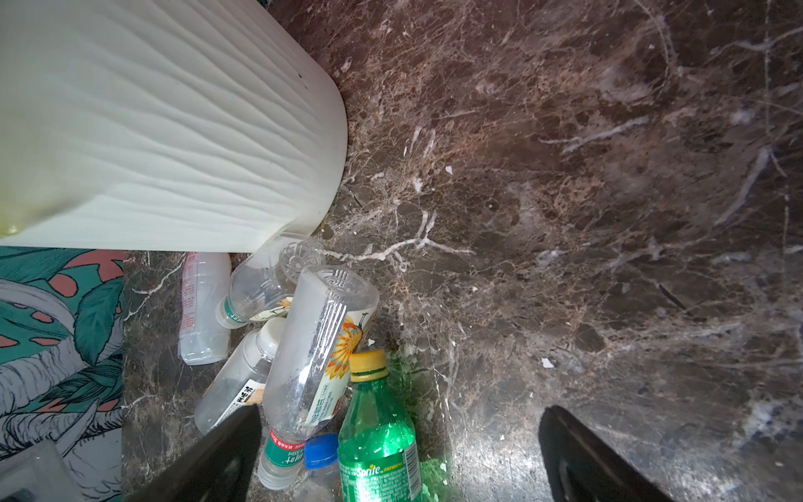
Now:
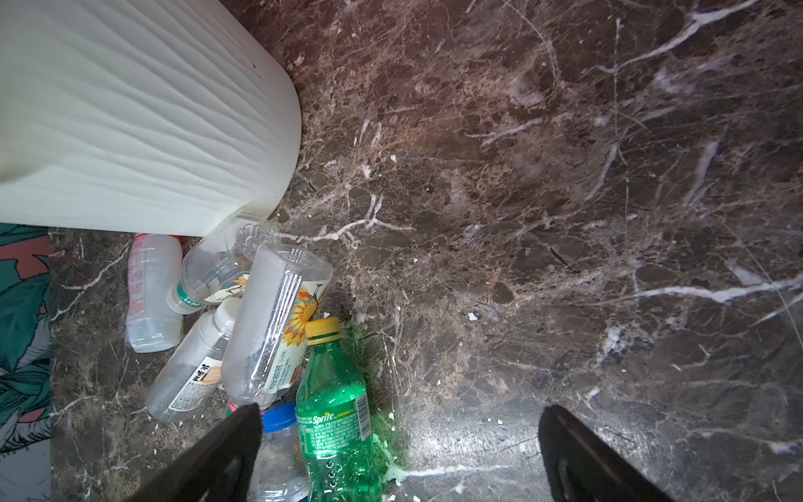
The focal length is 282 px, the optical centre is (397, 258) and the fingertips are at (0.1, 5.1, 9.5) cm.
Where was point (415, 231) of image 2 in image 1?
[474, 254]
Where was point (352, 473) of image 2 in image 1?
out of view
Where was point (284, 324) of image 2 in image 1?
[327, 356]
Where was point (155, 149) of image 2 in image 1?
[197, 171]
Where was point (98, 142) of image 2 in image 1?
[141, 169]
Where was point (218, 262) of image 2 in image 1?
[262, 283]
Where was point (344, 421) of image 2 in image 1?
[392, 477]
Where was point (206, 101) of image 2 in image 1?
[249, 117]
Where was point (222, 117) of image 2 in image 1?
[265, 133]
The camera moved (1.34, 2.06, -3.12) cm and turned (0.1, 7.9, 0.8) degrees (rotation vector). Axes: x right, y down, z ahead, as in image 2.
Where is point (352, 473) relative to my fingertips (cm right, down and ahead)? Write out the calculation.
Match in image 1: out of view, so can't triangulate
Depth: about 22.1 cm
Right of the camera: about -3.5 cm
Down from the camera: about 15.7 cm
From the fingertips = (right, down, depth) - fingertips = (-3.5, 15.7, 22.1) - (0.1, 5.1, 9.5) = (-3.6, 10.6, 12.6) cm
If I closed now, would that point be between the fingertips? no
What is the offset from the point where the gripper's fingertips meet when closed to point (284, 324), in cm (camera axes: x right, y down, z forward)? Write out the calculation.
Match in image 1: (327, 356)
Lens distortion: small
With the camera's turn undone = (327, 356) rotated by (-0.1, -7.9, -0.8) degrees = (285, 362)
Shift in y = 362 - 324 = 38 px
Pixels from centre = 362 - 258 = 104 px
Depth = (focal length * move down - pixels from centre * move ahead) / shift = (282 * 2.06 - 104 * (-3.12)) / 38 = (580.92 - (-324.48)) / 38 = 905.4 / 38 = 23.8 cm
Right of the camera: about -9.6 cm
Down from the camera: about 5.2 cm
From the fingertips = (right, down, depth) - fingertips = (-9.6, 5.2, 23.8) - (0.1, 5.1, 9.5) = (-9.7, 0.1, 14.3) cm
If I closed now, would that point be between the fingertips? no
